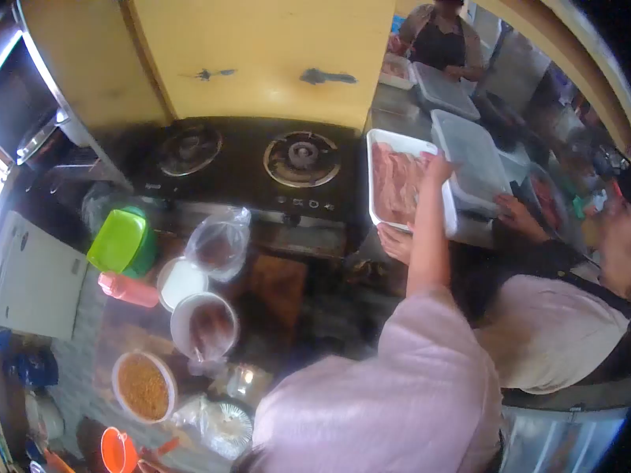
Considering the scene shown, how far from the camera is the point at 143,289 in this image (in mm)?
553

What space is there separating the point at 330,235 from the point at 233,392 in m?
0.51

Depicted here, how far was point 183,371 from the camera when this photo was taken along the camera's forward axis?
1.673ft

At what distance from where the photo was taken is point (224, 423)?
1.542ft

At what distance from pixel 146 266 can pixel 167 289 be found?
95 mm

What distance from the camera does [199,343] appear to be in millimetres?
486

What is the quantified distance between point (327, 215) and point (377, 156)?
0.22m

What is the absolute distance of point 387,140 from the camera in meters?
0.61

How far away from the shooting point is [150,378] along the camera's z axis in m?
0.34

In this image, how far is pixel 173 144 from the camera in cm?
71.6

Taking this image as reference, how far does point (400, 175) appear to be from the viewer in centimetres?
60.8

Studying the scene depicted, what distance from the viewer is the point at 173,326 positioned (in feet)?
1.57

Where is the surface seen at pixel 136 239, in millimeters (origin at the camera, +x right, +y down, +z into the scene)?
(-502, 3, 550)

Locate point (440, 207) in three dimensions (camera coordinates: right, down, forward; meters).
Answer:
(0.232, -0.055, 0.405)

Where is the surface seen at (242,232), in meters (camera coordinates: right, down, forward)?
(-0.175, -0.011, 0.566)
